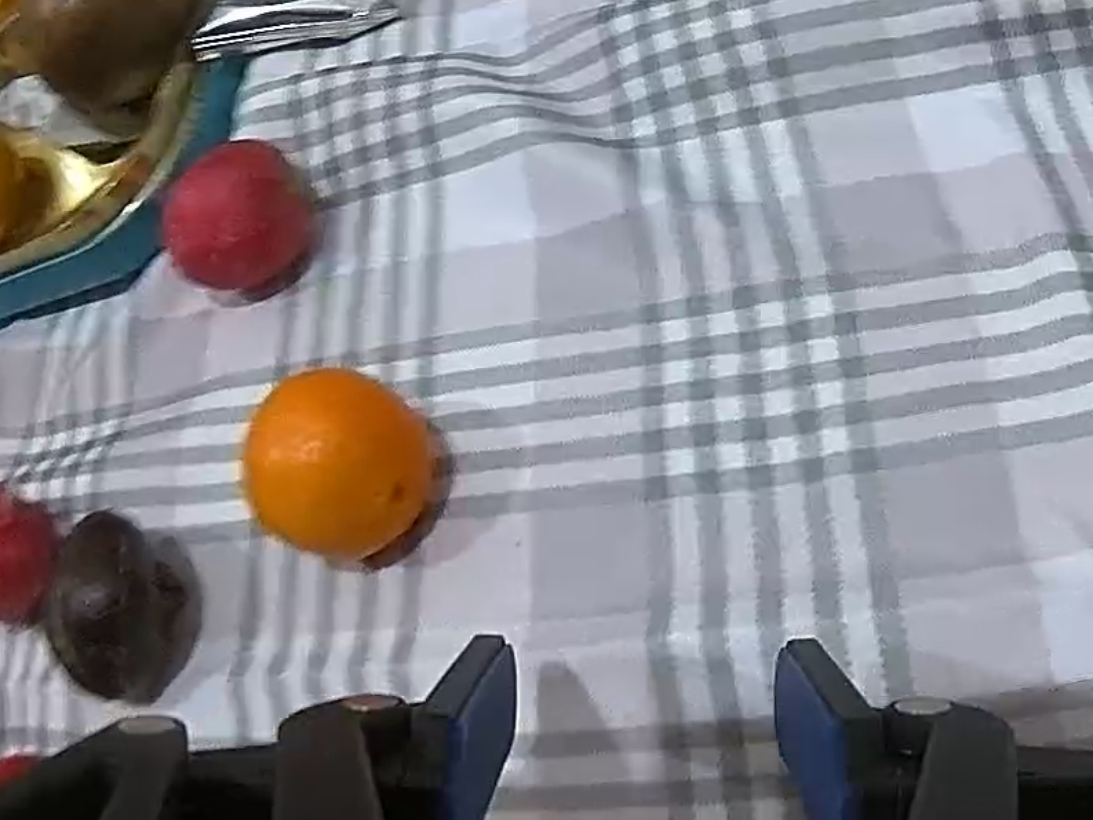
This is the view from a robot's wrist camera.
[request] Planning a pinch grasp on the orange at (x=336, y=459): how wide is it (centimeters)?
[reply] 4.0cm
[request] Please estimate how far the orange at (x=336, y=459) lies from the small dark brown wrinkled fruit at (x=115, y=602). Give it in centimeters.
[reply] 6.4cm
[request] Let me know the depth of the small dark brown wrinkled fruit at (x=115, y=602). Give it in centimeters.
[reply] 19.9cm
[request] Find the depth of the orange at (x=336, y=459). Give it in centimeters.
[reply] 19.5cm
